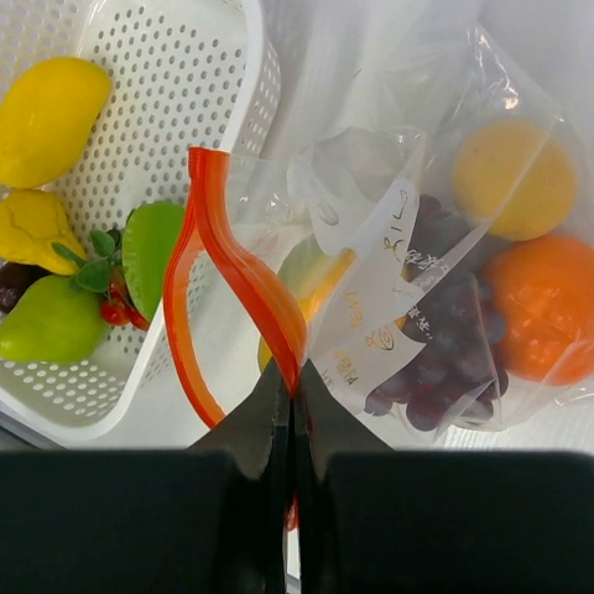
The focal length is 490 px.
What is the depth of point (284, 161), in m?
0.354
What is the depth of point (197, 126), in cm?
37.4
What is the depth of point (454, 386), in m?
0.264
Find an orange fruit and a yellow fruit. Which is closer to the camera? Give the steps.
Orange fruit: at (557, 296), depth ≈ 25.1 cm
Yellow fruit: at (46, 116), depth ≈ 36.1 cm
Depths: 25.1 < 36.1
Answer: orange fruit
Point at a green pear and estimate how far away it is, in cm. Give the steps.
Location: (53, 324)
Edge pixels: (48, 362), (52, 275)
Span in the image = √((52 - 48)² + (362 - 275)²) = 87 px
Actual span ≈ 7.0 cm
Depth = focal length · actual span / span in the image = 490 · 7.0 / 87 = 39.4 cm
